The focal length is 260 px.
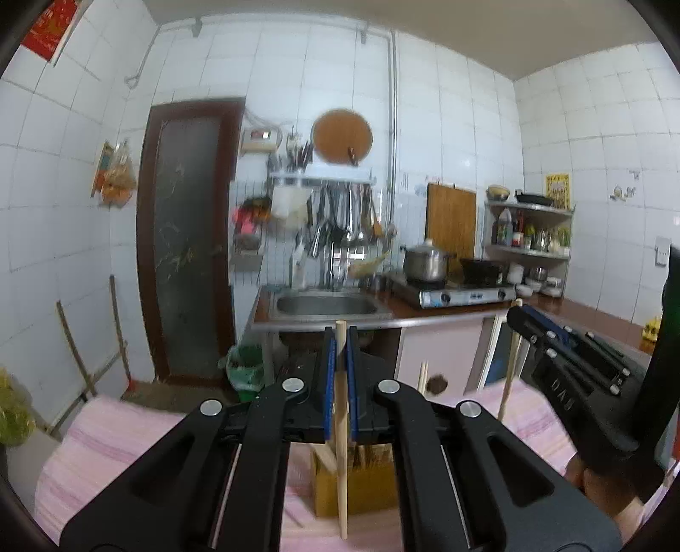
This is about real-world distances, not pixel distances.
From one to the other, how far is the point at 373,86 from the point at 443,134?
23.21 inches

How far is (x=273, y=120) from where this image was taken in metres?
1.311

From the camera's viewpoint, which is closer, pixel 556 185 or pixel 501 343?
pixel 501 343

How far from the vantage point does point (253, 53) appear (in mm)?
1178

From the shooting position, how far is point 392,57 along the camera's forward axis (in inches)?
53.60

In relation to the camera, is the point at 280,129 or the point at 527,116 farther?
the point at 527,116

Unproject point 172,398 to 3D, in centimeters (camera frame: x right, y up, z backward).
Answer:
(-109.6, -83.5, -130.5)

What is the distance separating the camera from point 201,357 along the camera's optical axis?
1479mm

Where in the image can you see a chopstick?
[341,445]

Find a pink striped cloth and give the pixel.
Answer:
(128, 441)

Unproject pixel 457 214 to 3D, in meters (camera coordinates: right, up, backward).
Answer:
(0.814, 0.389, -1.663)

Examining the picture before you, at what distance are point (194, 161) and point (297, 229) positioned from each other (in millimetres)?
759

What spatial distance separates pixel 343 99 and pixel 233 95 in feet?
2.226

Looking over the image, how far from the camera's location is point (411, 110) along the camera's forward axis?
1.484 m

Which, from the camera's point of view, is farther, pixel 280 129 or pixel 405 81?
pixel 405 81

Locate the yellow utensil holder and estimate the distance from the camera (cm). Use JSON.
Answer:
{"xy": [355, 483], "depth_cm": 22.1}

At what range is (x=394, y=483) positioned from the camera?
0.233m

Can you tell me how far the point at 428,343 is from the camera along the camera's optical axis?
1.164 metres

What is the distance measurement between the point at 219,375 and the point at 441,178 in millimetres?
1998

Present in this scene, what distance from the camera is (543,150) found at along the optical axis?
152.7 centimetres
